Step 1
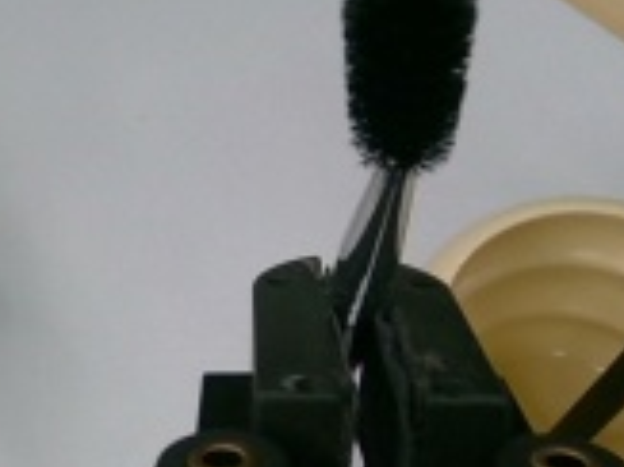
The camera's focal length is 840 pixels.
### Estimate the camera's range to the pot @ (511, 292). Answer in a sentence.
The depth is 0.268 m.

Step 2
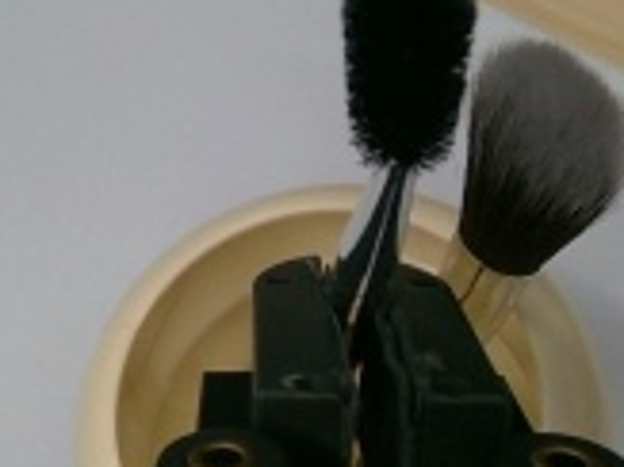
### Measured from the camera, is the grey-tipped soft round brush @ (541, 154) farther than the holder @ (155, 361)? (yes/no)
No

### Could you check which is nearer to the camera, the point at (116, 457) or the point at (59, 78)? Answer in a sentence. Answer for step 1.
It looks like the point at (116, 457) is nearer.

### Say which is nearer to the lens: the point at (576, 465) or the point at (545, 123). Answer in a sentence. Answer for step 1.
The point at (576, 465) is nearer the lens.

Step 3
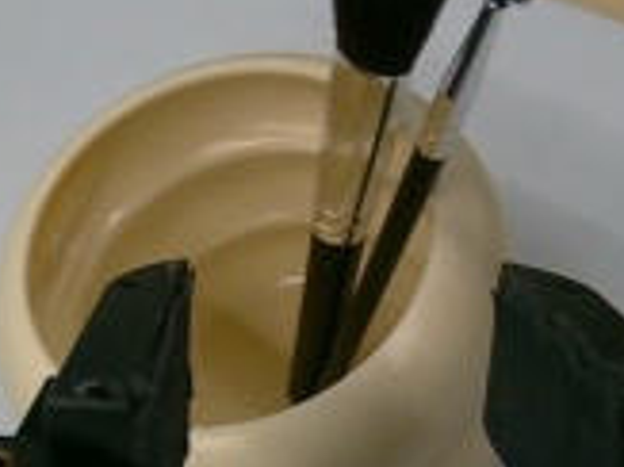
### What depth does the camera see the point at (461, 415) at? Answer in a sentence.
The point at (461, 415) sits about 0.147 m away.

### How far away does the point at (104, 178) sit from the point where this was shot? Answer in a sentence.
Its depth is about 0.179 m.

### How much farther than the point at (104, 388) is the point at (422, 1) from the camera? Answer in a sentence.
That's about 0.052 m.

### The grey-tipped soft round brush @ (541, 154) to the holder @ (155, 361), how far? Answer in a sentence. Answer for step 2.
The distance is about 0.093 m.

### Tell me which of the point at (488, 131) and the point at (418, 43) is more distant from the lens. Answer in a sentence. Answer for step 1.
The point at (488, 131) is the farther one.

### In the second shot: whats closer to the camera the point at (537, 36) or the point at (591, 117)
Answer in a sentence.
I'd say the point at (591, 117).

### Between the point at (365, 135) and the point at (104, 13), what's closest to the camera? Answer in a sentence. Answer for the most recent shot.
The point at (365, 135) sits closer.

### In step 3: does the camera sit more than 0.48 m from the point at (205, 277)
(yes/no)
No

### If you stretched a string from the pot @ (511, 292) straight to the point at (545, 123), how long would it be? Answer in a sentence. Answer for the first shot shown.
It's about 0.145 m.

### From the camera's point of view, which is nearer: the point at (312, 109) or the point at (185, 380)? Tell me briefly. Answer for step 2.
the point at (185, 380)

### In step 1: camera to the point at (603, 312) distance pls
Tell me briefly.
0.273 m.

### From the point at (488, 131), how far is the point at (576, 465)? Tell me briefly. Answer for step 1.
Roughly 0.331 m.

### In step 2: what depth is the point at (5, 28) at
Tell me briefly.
0.358 m or so.

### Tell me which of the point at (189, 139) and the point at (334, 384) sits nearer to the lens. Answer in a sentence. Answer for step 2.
It looks like the point at (334, 384) is nearer.

